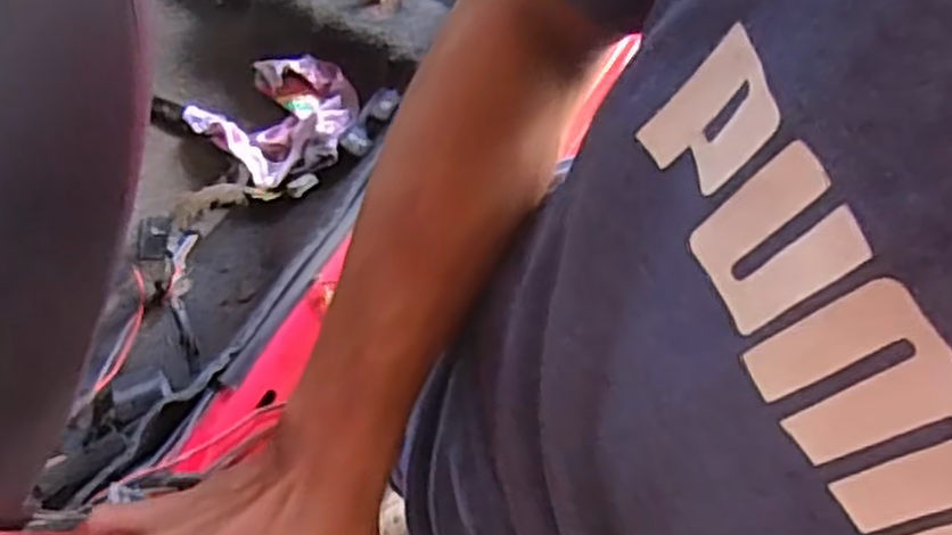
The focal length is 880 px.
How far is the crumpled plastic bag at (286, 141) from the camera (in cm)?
79.4
